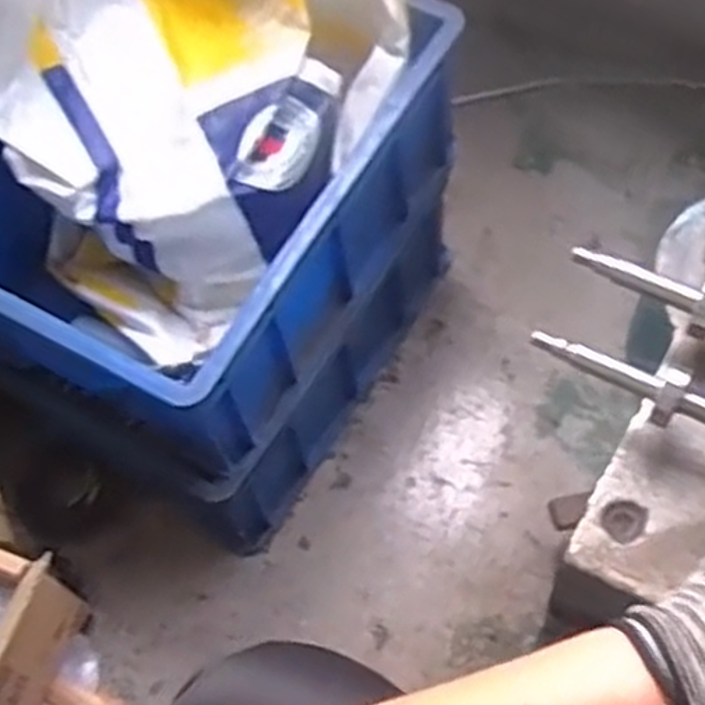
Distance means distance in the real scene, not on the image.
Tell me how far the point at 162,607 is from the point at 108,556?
2.78 inches

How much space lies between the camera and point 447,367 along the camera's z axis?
1.03m

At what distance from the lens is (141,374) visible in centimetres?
74.2

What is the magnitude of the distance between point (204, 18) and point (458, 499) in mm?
459

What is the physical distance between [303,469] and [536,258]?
0.33 m

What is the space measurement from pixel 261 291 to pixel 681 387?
0.36 meters

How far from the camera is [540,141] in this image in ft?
3.75

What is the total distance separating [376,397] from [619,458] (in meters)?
0.54

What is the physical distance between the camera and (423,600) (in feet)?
2.97

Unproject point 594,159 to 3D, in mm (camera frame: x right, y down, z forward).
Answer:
(261, -200, 1127)

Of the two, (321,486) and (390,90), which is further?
(321,486)

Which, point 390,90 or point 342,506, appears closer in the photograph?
point 390,90

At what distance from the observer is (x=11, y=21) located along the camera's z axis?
32.32 inches

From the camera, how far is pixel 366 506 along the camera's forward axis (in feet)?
3.14

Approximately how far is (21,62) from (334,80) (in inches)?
9.35

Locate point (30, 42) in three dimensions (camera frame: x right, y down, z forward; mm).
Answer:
(-240, -225, 844)

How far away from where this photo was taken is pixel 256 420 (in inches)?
32.15

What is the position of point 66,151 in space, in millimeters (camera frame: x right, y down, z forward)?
(-221, -150, 856)

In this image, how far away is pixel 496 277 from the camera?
107.6cm

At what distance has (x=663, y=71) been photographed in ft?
3.87
